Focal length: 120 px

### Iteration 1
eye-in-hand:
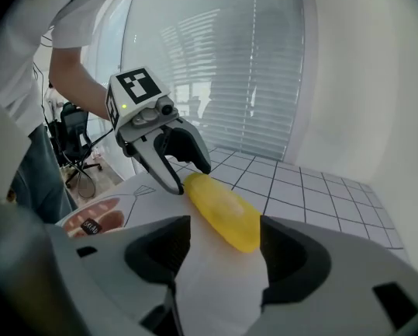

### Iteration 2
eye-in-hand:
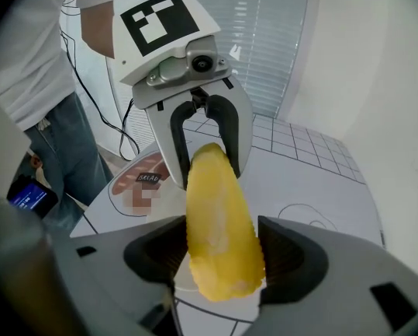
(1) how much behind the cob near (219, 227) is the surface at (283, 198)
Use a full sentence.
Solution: The surface at (283, 198) sits deeper in the scene than the cob near (219, 227), by 9.8 centimetres.
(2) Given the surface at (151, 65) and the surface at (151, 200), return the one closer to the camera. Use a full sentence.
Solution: Of the surface at (151, 65) and the surface at (151, 200), the lower depth value goes to the surface at (151, 65).
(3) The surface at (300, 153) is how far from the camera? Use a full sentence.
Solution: The surface at (300, 153) sits 24.4 centimetres from the camera.
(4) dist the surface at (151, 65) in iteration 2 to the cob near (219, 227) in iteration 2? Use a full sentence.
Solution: A string stretched from the surface at (151, 65) in iteration 2 to the cob near (219, 227) in iteration 2 would measure 13.7 centimetres.
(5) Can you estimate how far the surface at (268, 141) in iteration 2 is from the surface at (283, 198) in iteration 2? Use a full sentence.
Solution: The distance separating the surface at (283, 198) in iteration 2 and the surface at (268, 141) in iteration 2 is roughly 16.3 centimetres.
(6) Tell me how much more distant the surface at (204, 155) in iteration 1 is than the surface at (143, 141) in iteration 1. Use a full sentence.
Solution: From the camera, the surface at (204, 155) in iteration 1 is more distant than the surface at (143, 141) in iteration 1 by 4.2 centimetres.
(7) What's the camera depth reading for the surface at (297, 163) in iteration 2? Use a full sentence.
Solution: The surface at (297, 163) in iteration 2 appears at a camera distance of 22.3 centimetres.
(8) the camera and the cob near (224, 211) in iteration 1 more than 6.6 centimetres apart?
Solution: Yes
